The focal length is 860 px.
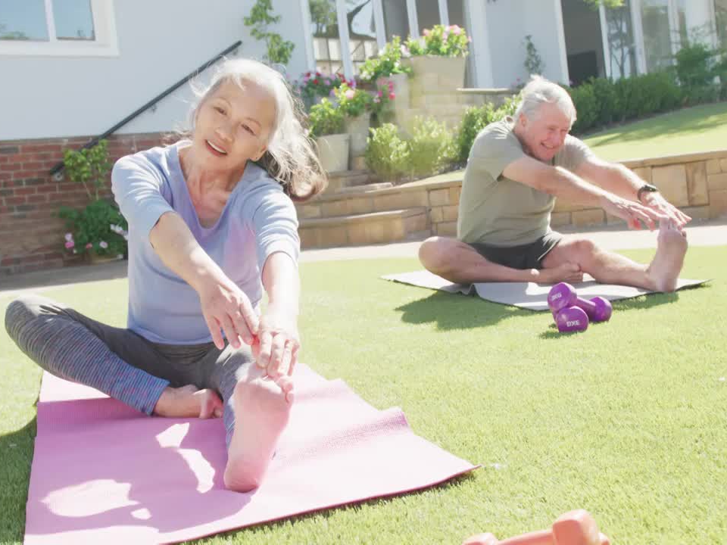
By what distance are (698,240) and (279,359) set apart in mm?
4958

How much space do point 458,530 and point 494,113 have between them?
9.29 metres

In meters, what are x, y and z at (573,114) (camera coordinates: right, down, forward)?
(1.05, -0.79, 4.31)

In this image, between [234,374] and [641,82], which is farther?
[641,82]

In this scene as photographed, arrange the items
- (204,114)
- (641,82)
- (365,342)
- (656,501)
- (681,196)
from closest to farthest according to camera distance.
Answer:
(656,501) < (204,114) < (365,342) < (681,196) < (641,82)

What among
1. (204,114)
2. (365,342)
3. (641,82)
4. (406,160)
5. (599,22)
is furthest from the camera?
(599,22)

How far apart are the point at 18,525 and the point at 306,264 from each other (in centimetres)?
541

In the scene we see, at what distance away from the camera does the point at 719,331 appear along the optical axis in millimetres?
3036

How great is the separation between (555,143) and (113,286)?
391 cm

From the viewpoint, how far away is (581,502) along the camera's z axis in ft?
5.36

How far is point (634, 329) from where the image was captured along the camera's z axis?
10.6 feet

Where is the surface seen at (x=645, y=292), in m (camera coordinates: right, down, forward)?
(1.32, 0.09, 4.05)

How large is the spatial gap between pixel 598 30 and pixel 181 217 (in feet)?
56.0

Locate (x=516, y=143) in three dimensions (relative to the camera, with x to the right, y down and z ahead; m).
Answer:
(0.76, -0.64, 4.30)

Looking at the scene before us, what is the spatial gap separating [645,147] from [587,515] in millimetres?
8236

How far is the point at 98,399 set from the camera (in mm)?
2835

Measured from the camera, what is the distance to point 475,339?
3.37m

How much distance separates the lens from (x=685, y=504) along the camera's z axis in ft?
5.17

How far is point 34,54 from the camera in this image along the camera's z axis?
9300mm

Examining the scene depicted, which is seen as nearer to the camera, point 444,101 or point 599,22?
point 444,101

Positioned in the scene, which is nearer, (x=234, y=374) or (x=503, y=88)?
(x=234, y=374)

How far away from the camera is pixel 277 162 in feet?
8.34

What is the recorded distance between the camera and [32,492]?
1.95 m
